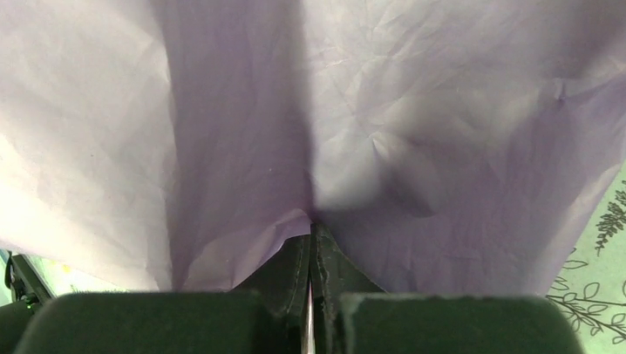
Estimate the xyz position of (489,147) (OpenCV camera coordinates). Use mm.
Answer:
(52, -9, 110)

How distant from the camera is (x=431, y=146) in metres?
0.119

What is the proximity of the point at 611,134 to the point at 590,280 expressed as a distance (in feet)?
0.124

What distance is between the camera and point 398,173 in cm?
12.6

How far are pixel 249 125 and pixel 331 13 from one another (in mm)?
56

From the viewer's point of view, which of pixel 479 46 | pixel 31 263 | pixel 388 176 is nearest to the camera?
pixel 479 46

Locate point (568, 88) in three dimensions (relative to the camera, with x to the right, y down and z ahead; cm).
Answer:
(6.6, -2.3, 9.7)

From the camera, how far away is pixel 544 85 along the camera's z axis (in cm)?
10.1

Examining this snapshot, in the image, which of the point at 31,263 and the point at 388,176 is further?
the point at 31,263

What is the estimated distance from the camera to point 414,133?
0.122 m

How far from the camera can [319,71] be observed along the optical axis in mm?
136

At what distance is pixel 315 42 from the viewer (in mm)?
135

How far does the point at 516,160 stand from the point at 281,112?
85 mm

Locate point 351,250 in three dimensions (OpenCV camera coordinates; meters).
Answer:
(0.014, 0.027, 0.138)

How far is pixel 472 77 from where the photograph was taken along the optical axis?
11.0cm

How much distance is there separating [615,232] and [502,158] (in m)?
0.032

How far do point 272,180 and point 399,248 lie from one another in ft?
0.188

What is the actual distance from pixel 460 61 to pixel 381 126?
0.031 metres

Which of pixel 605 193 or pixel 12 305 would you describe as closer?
pixel 605 193

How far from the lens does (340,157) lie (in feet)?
0.447

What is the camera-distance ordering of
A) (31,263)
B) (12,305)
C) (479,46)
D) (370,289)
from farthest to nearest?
(31,263), (12,305), (479,46), (370,289)

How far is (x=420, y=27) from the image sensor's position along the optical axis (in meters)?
0.114
